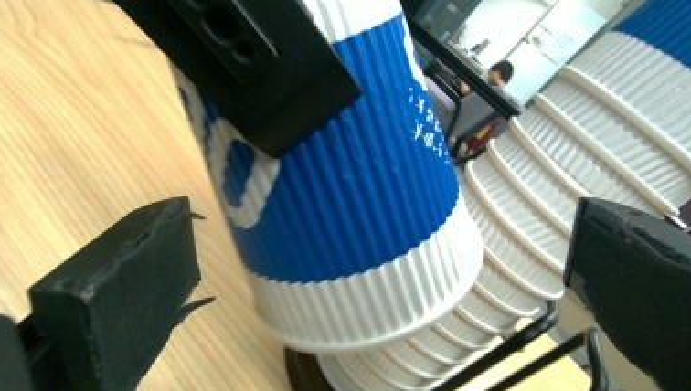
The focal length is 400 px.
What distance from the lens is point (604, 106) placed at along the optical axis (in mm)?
151

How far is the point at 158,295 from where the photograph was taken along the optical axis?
0.082 metres

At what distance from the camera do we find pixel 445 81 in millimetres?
3394

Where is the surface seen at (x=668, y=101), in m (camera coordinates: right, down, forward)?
(0.115, -0.034, 0.139)

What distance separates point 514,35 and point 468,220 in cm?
434.5

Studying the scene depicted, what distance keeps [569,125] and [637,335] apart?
103mm

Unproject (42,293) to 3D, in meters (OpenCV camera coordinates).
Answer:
(-0.046, 0.015, 0.061)

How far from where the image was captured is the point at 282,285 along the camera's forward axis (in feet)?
0.301

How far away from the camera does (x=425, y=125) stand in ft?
0.281

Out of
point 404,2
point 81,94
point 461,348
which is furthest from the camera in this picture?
point 404,2

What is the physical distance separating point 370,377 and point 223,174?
0.574 ft

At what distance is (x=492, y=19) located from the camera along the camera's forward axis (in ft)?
12.646

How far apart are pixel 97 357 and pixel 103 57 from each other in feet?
1.191

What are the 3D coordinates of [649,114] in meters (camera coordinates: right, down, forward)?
(0.111, -0.030, 0.142)

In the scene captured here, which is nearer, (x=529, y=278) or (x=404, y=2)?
(x=529, y=278)

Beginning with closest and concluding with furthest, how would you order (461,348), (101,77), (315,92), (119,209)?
1. (315,92)
2. (461,348)
3. (119,209)
4. (101,77)

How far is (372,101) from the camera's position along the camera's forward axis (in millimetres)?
75

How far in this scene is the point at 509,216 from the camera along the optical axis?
0.170 m

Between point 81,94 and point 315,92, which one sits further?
point 81,94

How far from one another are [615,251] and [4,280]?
0.233 meters

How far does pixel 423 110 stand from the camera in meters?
0.085

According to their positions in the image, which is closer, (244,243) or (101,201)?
(244,243)

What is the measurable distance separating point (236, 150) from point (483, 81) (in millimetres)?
1178
